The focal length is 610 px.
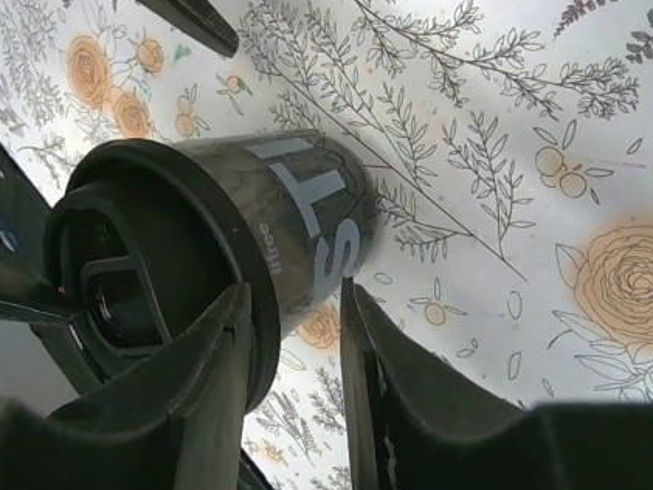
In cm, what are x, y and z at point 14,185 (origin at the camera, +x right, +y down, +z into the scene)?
(-22.6, -4.3, 42.9)

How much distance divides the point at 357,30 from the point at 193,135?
109 mm

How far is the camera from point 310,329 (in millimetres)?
290

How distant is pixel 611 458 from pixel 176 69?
286 mm

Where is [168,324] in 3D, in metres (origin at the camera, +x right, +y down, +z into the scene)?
(-0.038, 0.019, 0.145)

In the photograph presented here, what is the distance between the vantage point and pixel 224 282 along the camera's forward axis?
0.509 feet

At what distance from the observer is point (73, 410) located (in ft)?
0.24

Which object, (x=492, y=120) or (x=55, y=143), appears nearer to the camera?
(x=492, y=120)

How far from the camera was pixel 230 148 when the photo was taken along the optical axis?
18.5cm

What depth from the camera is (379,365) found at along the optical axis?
0.312 feet

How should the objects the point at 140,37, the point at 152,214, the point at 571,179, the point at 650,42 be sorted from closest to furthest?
the point at 152,214
the point at 650,42
the point at 571,179
the point at 140,37

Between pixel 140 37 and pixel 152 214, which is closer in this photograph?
pixel 152 214

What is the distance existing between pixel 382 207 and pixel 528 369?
0.267ft

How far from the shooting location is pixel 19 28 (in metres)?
0.36

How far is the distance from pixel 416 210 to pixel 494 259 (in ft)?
0.11

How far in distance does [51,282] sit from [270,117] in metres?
0.12

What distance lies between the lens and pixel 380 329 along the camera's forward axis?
0.11 metres

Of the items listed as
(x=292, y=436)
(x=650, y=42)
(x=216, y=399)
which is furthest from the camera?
(x=292, y=436)

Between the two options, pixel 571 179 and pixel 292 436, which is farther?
pixel 292 436

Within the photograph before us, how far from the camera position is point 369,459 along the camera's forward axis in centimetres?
8.9

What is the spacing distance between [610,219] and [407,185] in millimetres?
72

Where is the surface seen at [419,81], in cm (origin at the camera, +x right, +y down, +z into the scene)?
(3.3, -5.8, 21.6)

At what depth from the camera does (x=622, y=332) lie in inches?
8.01
